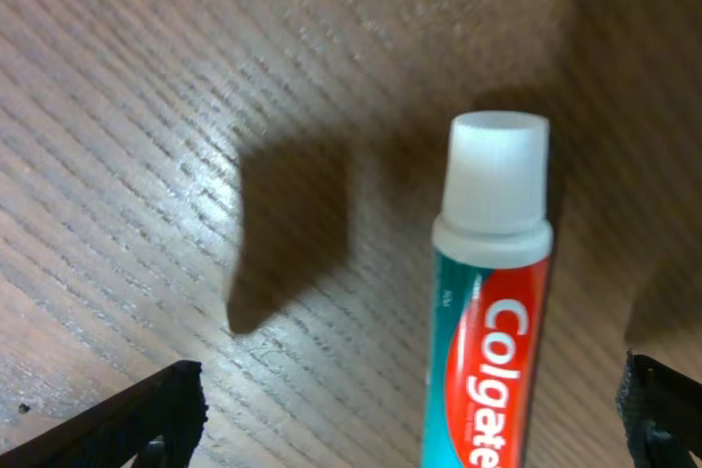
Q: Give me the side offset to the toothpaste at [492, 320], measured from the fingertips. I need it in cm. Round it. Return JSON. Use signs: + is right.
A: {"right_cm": 2}
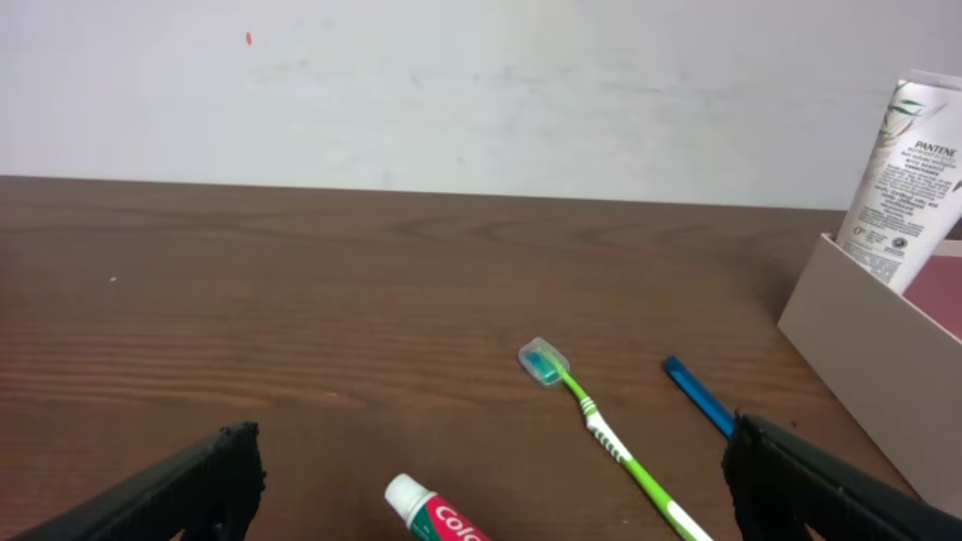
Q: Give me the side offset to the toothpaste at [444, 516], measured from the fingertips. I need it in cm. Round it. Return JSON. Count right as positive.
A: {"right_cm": -2}
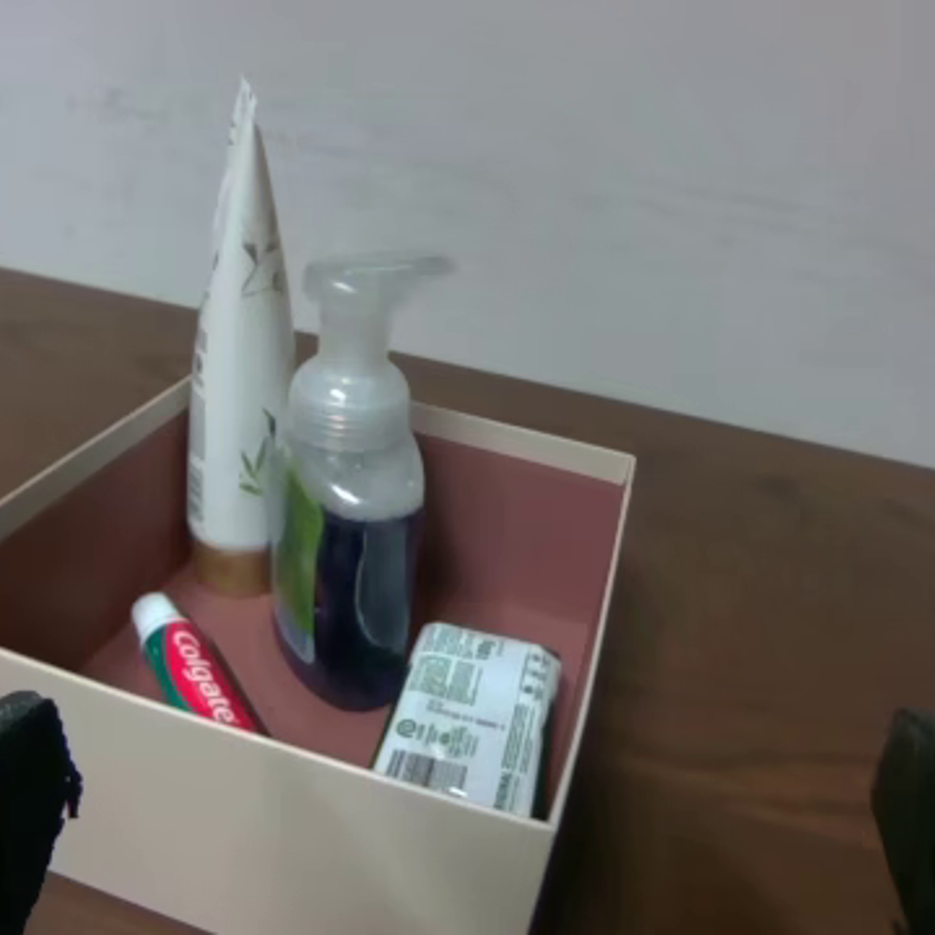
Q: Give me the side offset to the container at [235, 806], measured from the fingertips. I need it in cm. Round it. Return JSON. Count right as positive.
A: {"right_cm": -5}
